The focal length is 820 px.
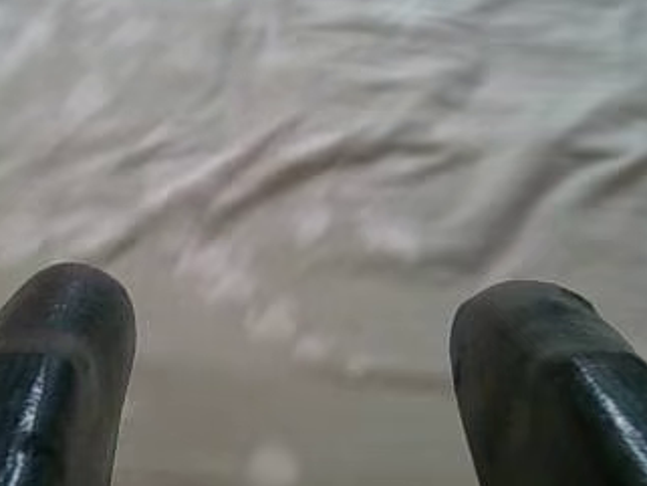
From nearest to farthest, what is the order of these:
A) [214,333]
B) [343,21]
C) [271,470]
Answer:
[271,470] < [214,333] < [343,21]

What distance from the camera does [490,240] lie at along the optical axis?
45.3 centimetres

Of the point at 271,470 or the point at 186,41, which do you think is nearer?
the point at 271,470

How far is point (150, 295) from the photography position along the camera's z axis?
39.6cm

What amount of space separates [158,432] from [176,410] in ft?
0.04

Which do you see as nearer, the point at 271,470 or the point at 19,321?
the point at 19,321

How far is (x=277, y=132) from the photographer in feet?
1.58

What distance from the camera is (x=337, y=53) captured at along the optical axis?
0.54 meters

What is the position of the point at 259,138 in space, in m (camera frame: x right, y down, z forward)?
(-0.040, -0.061, 0.475)

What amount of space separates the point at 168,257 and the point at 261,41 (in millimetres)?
188

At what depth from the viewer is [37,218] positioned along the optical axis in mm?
413

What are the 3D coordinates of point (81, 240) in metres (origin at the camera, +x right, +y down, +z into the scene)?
(-0.126, -0.001, 0.409)

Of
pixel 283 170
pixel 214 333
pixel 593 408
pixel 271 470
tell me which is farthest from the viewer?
pixel 283 170

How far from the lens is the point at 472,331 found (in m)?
0.10

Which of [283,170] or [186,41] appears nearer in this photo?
[283,170]

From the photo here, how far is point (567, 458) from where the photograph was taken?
0.07 metres

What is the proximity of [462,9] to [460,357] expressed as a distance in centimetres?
52.2

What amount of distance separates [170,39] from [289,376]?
0.833 feet

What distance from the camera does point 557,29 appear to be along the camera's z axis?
1.932 feet

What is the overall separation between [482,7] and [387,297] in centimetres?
27.4

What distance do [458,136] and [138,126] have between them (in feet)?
0.63

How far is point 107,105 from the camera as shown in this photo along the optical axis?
47.3cm

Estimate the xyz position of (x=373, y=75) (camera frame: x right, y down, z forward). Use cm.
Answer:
(3.0, -10.7, 52.6)
